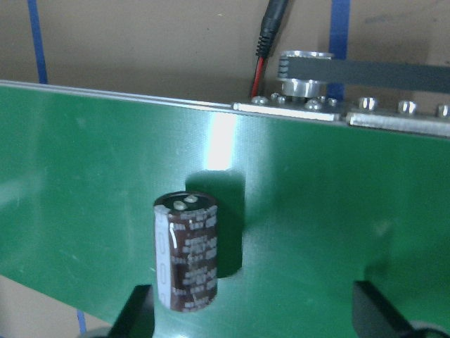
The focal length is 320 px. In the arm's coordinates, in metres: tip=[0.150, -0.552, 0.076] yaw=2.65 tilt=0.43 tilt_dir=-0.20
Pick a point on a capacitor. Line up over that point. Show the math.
Capacitor: pixel (185, 214)
Going straight down, the gripper lands at: (256, 280)
Error right in the image ≈ -0.024 m
Error up in the image ≈ 0.043 m
Image right, in the arm's axes = (cos(yaw), sin(yaw)) = (cos(2.65), sin(2.65)) = (-0.882, 0.472)
Image up, in the arm's axes = (-sin(yaw), cos(yaw)) = (-0.472, -0.882)
Move = error right * image right + error up * image up = -0.024 * (-0.882, 0.472) + 0.043 * (-0.472, -0.882) = (0.001, -0.049) m
Goal = tip + move = (0.150, -0.552) + (0.001, -0.049) = (0.151, -0.601) m
Length of the move = sqrt(0.001^2 + (-0.049)^2) = 0.049 m
Lined up before moving (within 0.02 m)? 0.049 >= 0.02, so no
